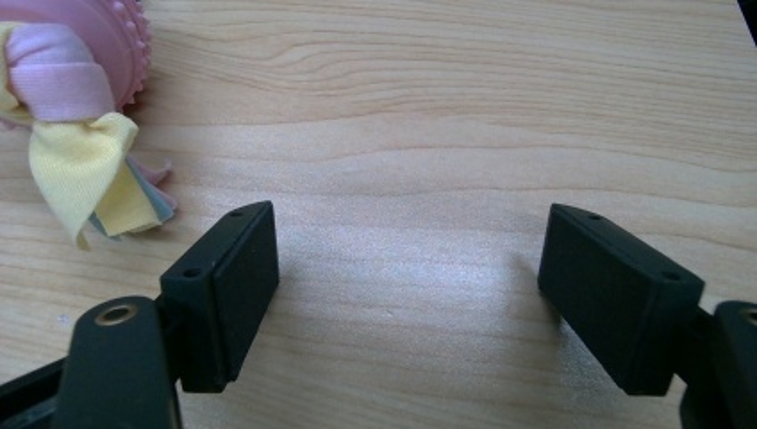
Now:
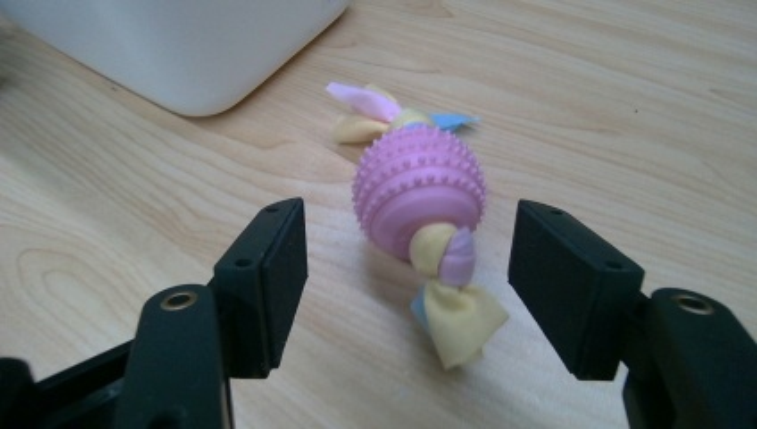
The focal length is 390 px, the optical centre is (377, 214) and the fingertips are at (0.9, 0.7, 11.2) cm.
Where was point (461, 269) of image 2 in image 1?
[56, 84]
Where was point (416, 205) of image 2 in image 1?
out of view
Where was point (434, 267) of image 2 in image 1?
[11, 94]
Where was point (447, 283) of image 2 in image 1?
[50, 119]
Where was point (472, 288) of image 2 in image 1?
[108, 123]
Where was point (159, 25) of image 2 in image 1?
out of view
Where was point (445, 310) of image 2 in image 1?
[68, 161]
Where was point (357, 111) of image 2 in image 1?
out of view
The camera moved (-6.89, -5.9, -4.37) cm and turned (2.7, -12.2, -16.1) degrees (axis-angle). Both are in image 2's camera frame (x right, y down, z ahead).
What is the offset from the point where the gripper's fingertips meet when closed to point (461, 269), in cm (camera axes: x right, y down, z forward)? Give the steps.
Match in image 1: (56, 84)
Lens distortion: small
Corrected for the turn = (56, 84) rotated by (-2.7, 12.2, 16.1) degrees = (216, 57)
Parallax in x = 216 - 461 = -245 px
Pixels from centre = 216 - 377 = -161 px
Depth = (focal length * move right - pixels from centre * move ahead) / parallax = (390 * (-6.89) - (-161) * (-4.37)) / (-245) = (-2687.1 - 703.57) / (-245) = -3390.67 / (-245) = 13.8 cm
Right of the camera = (x - centre x) * depth / focal length = (461 - 377) * 13.8 / 390 = 3.0 cm
Down from the camera = (y - centre y) * depth / focal length = (269 - 214) * 13.8 / 390 = 1.9 cm
Offset = (right, down, depth) - fingertips = (3.0, 1.9, 13.8) - (0.9, 0.7, 11.2) = (2.1, 1.2, 2.6) cm
Between the fingers? no
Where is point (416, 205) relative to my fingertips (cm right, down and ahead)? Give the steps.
Match in image 1: out of view, so can't triangulate
Estimated depth: about 14.3 cm
Right of the camera = (x - centre x) * depth / focal length = (416 - 377) * 14.3 / 390 = 1.4 cm
Down from the camera = (y - centre y) * depth / focal length = (205 - 214) * 14.3 / 390 = -0.3 cm
Offset = (right, down, depth) - fingertips = (1.4, -0.3, 14.3) - (0.9, 0.7, 11.2) = (0.5, -1.0, 3.1) cm
Between the fingers? no
